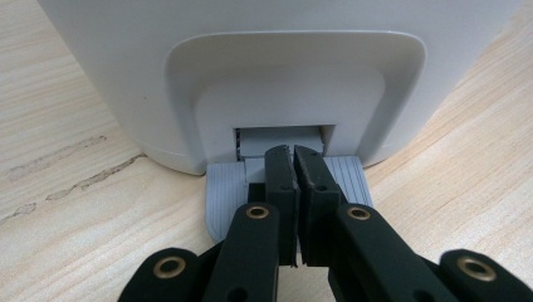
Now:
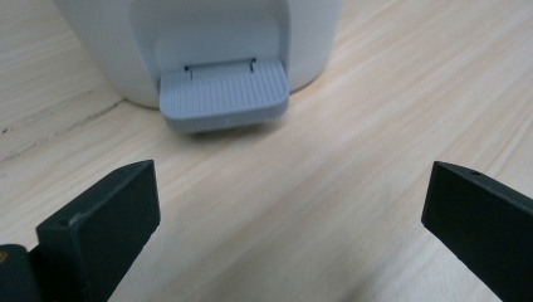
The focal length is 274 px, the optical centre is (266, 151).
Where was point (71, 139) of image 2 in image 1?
[67, 208]
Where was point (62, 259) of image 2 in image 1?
on the gripper
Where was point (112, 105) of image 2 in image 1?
[128, 160]
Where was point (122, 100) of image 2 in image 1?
[141, 154]
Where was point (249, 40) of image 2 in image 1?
[337, 106]
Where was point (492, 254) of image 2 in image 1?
on the gripper
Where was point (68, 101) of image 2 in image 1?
[72, 147]
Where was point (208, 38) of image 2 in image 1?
[278, 99]
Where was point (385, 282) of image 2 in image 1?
out of view
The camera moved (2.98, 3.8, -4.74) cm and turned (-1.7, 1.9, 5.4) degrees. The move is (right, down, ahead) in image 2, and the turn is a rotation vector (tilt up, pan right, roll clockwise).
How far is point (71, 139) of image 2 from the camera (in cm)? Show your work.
In image 1: (67, 208)
Lens distortion: small
Corrected for the turn = (67, 208) rotated by (1.7, -1.9, -5.4) degrees = (60, 220)
Shift in y = 220 − 139 = 81 px
Pixels from centre = 220 − 151 = 69 px
Depth = (focal length × move down − pixels from centre × move ahead) ÷ shift = (274 × 3.8 − 69 × (-4.74)) ÷ 81 = (1041.2 − (-327.06)) ÷ 81 = 1368.26 ÷ 81 = 16.9 cm
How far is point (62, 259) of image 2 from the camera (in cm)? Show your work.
In image 1: it moves with the camera, so can't triangulate
Depth ≈ 5.4 cm
